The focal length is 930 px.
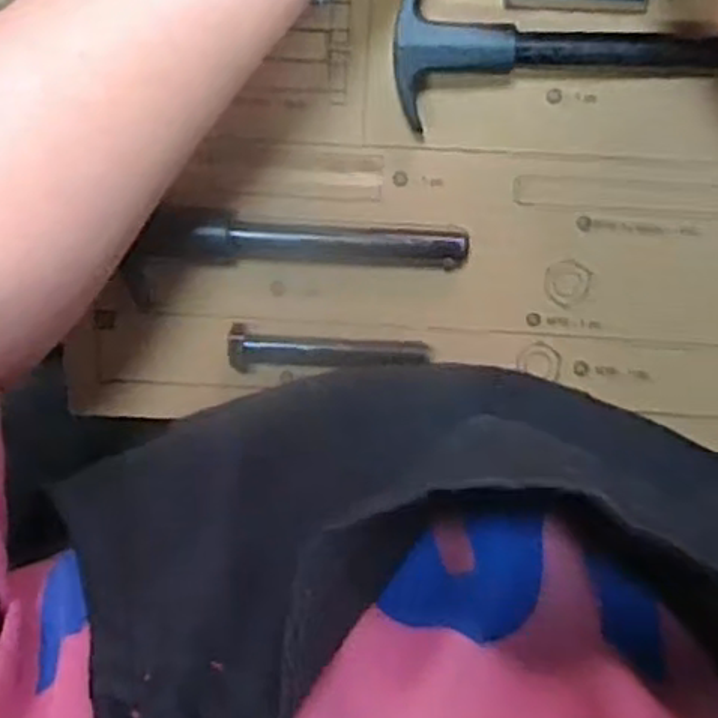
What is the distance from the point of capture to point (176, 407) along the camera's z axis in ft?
1.201

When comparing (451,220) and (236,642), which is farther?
(451,220)

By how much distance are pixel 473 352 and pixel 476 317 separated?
13 millimetres

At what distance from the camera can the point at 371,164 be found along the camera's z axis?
350mm

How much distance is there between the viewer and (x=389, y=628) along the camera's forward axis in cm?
21.7

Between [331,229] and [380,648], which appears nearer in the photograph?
[380,648]

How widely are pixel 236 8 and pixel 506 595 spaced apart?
0.179m

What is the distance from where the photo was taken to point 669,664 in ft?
0.762

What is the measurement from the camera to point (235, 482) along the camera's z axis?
255mm

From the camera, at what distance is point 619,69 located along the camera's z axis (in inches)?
13.42

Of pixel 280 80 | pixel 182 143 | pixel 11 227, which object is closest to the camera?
pixel 11 227

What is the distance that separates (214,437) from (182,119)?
3.76 inches

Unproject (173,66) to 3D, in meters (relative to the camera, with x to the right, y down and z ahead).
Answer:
(-0.053, -0.083, 0.264)

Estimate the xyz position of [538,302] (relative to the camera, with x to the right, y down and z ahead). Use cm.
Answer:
(6.9, -2.2, 36.2)

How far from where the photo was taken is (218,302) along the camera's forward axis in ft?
1.177

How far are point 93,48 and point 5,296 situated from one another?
72mm

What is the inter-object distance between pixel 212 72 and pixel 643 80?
161 mm

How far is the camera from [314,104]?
1.131ft

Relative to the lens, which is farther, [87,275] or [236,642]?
[87,275]

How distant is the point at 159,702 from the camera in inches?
7.58

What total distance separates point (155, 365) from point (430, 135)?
138mm

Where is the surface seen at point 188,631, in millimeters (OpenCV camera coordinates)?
(-38, 61, 210)

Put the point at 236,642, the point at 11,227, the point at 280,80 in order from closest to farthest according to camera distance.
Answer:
the point at 236,642
the point at 11,227
the point at 280,80
